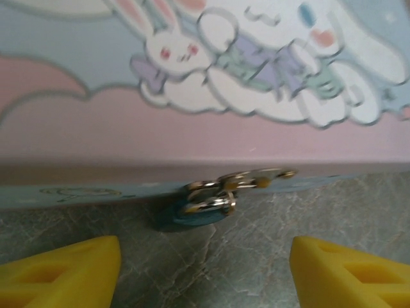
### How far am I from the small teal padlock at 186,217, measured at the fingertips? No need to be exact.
15 millimetres

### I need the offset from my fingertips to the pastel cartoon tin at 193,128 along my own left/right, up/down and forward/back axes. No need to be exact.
left 3 millimetres, up 55 millimetres and back 23 millimetres

